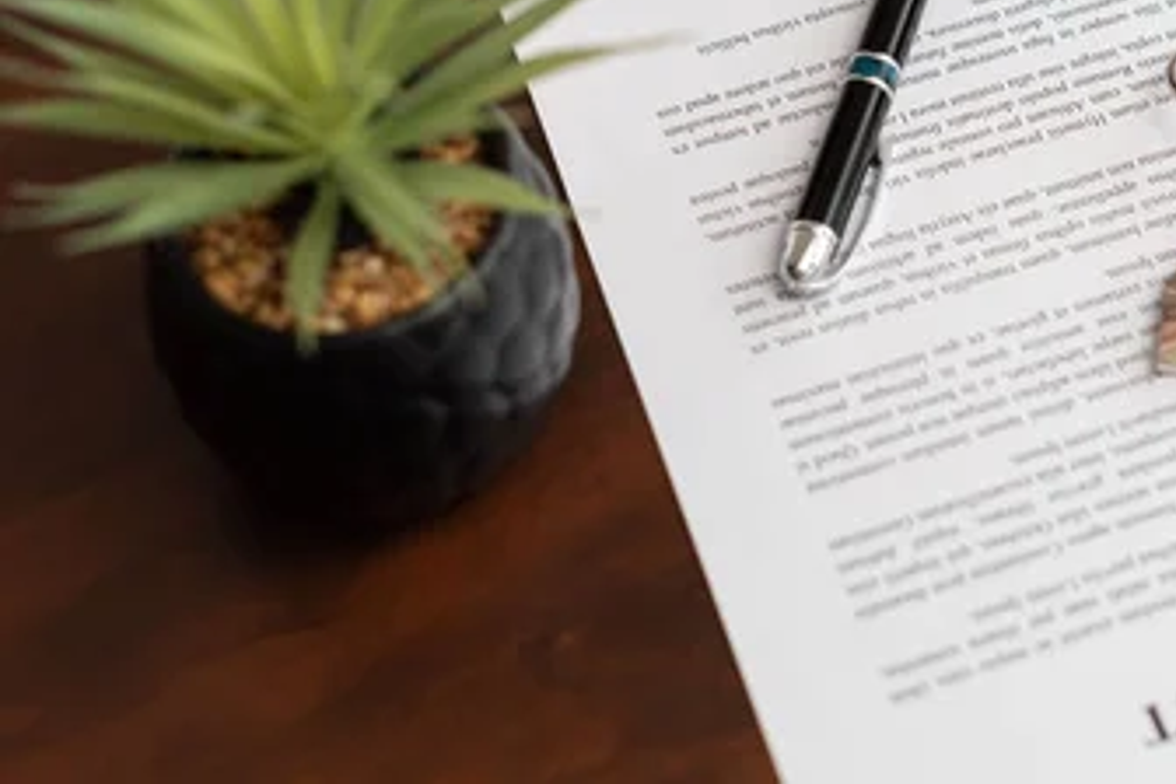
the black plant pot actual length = 0.082 m.
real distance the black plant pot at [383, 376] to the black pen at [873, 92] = 0.154 m.
